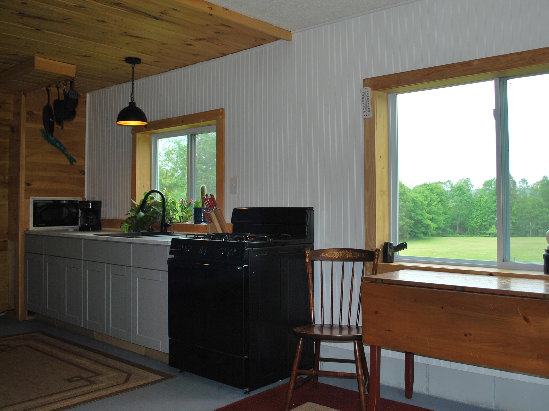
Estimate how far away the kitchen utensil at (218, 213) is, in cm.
393.3
